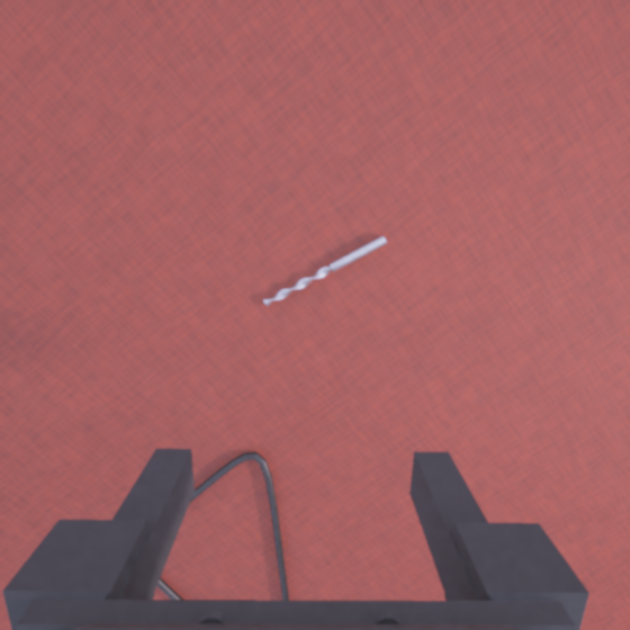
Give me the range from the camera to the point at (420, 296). 198 millimeters
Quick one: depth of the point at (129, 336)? 196 millimeters
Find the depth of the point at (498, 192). 186 millimeters
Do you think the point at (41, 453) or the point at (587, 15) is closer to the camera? The point at (587, 15)
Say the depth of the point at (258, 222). 185 millimeters
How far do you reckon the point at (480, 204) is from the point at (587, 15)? 85 millimeters
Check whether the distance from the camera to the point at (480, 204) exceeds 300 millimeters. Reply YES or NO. NO
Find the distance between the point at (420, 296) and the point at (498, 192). 59 millimeters
